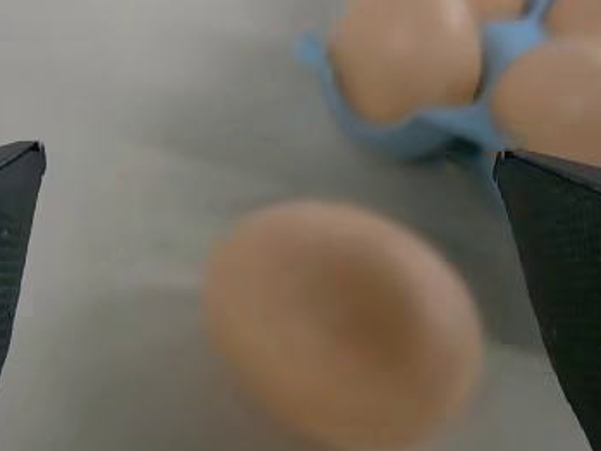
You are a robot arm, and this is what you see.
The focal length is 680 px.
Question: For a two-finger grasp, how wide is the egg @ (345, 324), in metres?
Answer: 0.045 m

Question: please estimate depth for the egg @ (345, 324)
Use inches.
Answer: 4.1 in

